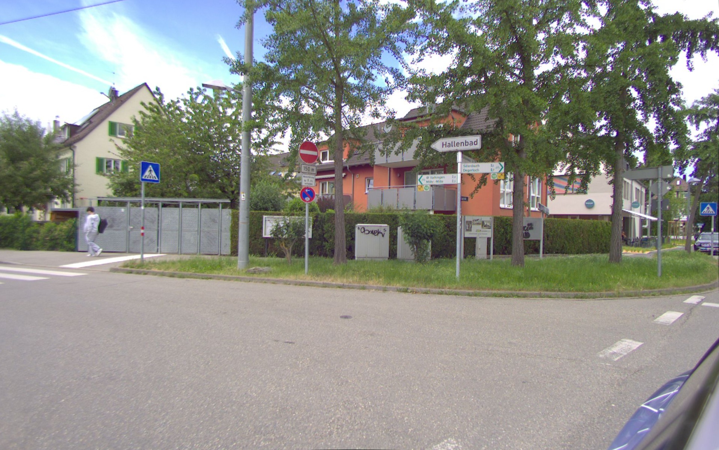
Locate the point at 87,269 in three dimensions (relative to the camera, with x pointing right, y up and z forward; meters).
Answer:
(-8.27, -1.46, 11.52)

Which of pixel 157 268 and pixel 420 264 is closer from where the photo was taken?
pixel 420 264

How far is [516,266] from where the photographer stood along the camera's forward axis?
10.1m

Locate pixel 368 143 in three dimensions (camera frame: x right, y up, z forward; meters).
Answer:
(0.45, 2.43, 12.11)

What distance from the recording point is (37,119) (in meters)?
23.1

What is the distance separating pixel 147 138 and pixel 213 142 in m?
3.25

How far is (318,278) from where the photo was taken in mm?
9291

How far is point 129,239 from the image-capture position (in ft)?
50.1

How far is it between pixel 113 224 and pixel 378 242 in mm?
11141

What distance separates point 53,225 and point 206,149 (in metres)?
7.37

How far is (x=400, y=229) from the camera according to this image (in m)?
13.1

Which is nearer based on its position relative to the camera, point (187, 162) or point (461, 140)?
point (461, 140)

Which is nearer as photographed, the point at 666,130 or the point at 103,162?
the point at 666,130

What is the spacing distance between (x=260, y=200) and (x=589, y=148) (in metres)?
13.7

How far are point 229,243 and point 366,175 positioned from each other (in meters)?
15.0

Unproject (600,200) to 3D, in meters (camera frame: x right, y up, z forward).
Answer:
(21.23, 1.72, 32.09)

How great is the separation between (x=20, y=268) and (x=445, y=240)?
1503 centimetres

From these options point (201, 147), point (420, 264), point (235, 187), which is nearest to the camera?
point (420, 264)

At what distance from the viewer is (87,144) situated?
2746cm

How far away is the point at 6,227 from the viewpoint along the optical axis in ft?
54.5

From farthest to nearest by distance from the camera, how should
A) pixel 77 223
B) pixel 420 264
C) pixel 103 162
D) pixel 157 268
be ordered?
pixel 103 162, pixel 77 223, pixel 157 268, pixel 420 264

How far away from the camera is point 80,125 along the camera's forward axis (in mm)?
33249

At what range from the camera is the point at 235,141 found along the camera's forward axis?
22.2 meters
